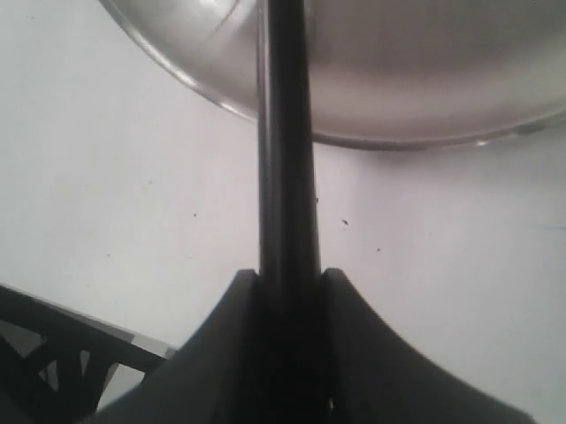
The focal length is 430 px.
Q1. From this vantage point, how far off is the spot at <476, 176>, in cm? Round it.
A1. 16 centimetres

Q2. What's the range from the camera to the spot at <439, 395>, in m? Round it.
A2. 0.06 metres

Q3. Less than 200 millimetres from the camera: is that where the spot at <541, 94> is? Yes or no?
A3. yes

